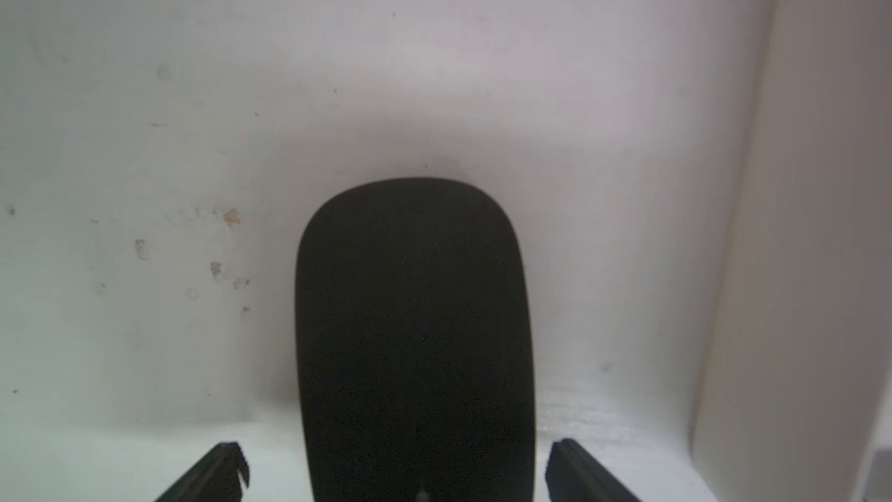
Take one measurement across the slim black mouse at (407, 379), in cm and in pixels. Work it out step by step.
Real size ≈ 5.7 cm
Edges: (299, 384), (532, 374)
Apparent size = √((532 - 299)² + (384 - 374)²) = 233 px
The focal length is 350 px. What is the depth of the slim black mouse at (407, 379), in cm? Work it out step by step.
Depth = focal length × real size / apparent size = 350 × 5.7 / 233 = 8.6 cm
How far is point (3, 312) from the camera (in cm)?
10.4
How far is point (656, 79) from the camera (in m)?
0.09
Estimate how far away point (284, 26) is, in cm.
9.0
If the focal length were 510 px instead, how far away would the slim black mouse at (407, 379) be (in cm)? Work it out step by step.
Depth = focal length × real size / apparent size = 510 × 5.7 / 233 = 12.5 cm
